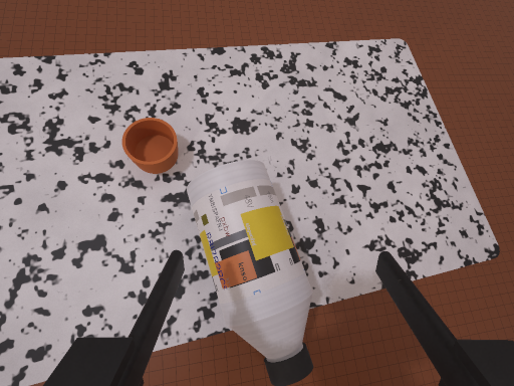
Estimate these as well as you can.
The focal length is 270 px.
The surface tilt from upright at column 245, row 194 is 83°.
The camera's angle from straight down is 20°.
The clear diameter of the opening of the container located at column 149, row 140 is 3.7 cm.
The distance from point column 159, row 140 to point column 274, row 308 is 17.2 cm.
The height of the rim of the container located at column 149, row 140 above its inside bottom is 2.1 cm.
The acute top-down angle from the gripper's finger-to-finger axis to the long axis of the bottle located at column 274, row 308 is 70°.
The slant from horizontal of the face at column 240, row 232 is 14°.
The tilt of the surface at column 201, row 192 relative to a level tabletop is 47°.
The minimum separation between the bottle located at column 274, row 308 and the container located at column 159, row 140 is 3.3 cm.
